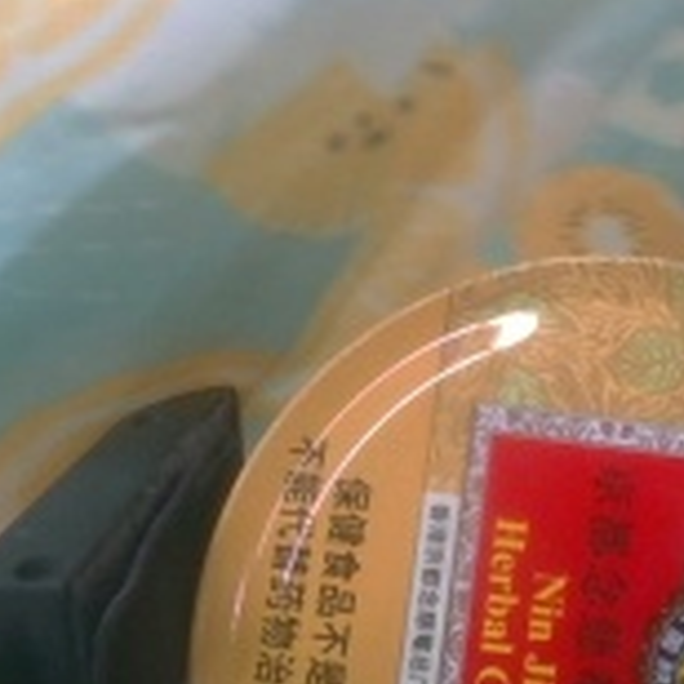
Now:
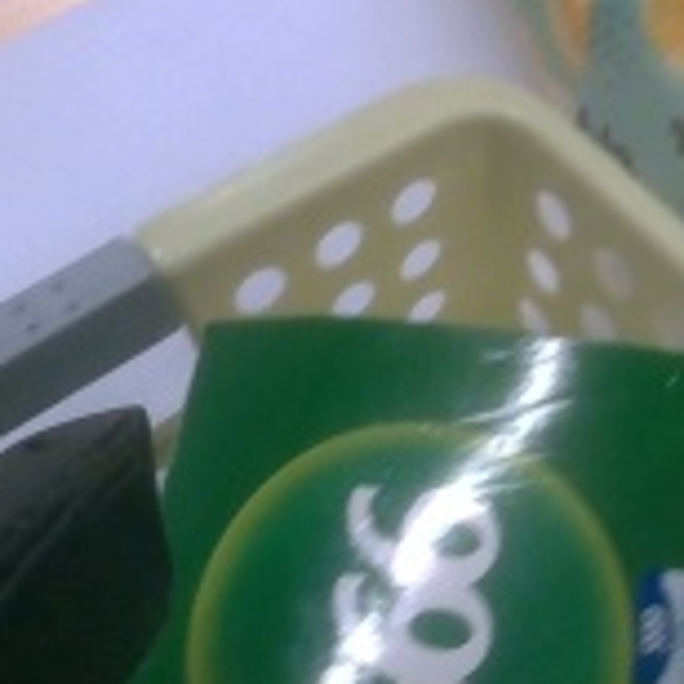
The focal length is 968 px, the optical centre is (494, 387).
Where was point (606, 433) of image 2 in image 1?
out of view
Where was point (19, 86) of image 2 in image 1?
out of view
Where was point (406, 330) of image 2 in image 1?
out of view
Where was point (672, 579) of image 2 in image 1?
out of view
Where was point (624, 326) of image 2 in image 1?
out of view
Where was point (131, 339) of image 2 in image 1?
out of view
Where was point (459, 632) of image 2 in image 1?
out of view
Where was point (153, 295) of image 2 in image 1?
out of view
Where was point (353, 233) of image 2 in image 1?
out of view
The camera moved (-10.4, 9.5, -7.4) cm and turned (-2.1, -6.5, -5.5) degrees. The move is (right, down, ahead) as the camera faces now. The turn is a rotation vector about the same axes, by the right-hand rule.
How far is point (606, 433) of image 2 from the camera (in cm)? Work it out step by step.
In image 1: out of view, so can't triangulate
Depth by eye ≈ 13.2 cm
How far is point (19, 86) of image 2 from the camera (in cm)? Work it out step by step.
In image 1: out of view, so can't triangulate
Depth by eye ≈ 27.3 cm
